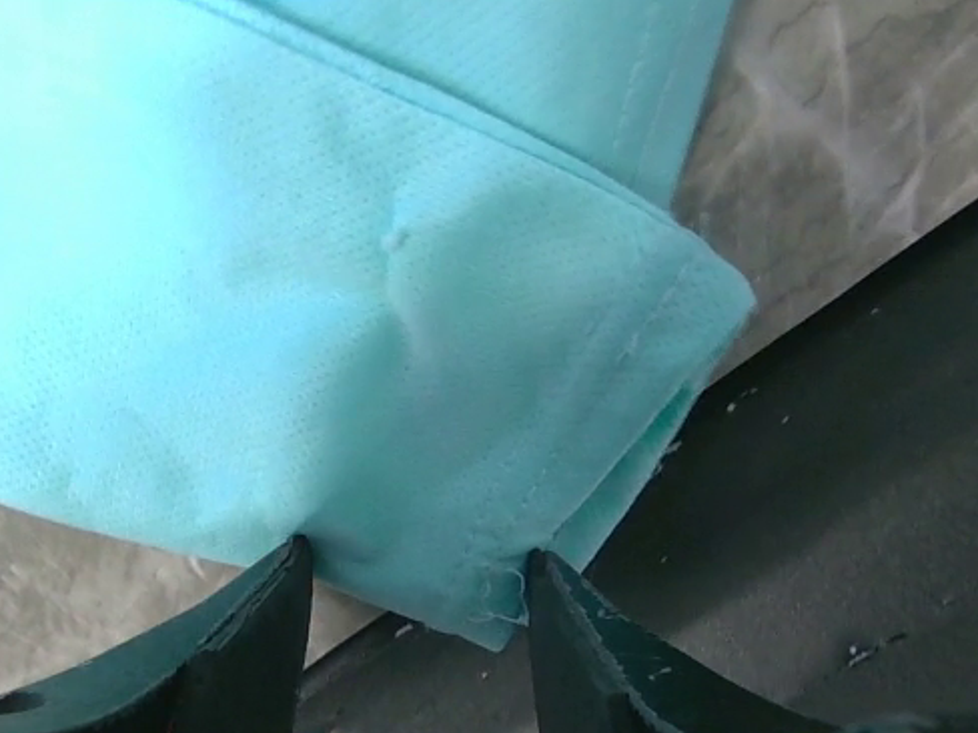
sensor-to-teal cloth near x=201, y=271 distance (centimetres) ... 13
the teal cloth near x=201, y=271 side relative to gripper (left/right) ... left
